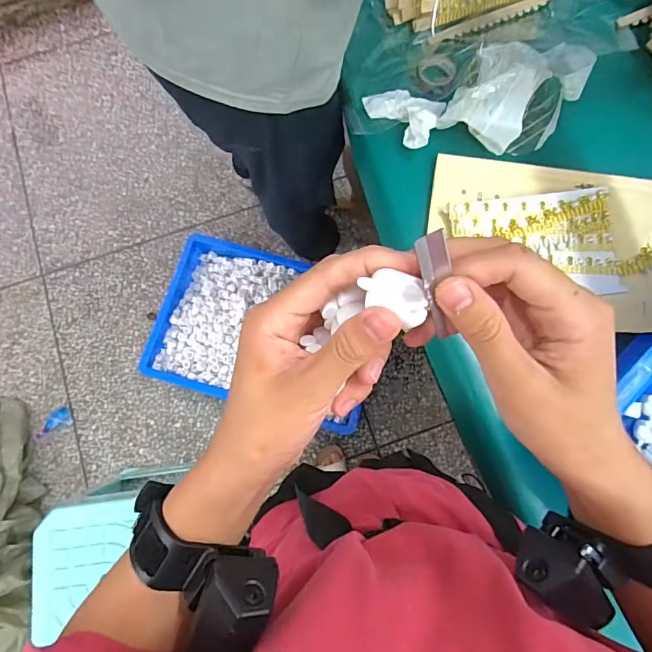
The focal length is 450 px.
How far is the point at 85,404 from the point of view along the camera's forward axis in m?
1.297

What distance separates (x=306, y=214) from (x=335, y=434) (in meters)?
0.617

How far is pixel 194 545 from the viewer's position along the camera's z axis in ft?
0.782

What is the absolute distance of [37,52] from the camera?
1.590 m

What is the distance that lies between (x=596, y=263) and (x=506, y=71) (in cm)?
26.8

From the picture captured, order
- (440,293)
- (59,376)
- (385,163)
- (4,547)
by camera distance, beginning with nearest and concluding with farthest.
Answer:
(440,293) < (385,163) < (4,547) < (59,376)

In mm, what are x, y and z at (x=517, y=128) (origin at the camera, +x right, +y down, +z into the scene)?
(241, -249, 572)

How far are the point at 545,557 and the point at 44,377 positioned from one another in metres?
1.430

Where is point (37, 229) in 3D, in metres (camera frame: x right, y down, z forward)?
(-0.906, -0.304, 1.429)

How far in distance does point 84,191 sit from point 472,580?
5.229 ft

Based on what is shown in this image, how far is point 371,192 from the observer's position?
0.645 m

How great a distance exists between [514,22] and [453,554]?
73.1 cm

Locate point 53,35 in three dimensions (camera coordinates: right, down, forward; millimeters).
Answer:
(-955, -1018, 1591)

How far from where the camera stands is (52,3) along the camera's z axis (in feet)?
5.183

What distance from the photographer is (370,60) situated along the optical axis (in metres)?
0.647

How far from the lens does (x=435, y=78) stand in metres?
0.639

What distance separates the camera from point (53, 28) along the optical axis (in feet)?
5.218

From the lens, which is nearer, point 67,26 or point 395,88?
point 395,88

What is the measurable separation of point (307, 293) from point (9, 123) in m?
1.798

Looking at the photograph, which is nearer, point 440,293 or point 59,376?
point 440,293

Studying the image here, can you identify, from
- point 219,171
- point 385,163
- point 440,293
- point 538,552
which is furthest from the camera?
point 219,171

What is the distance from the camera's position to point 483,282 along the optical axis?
192 mm

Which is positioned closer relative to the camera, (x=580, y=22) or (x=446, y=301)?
(x=446, y=301)
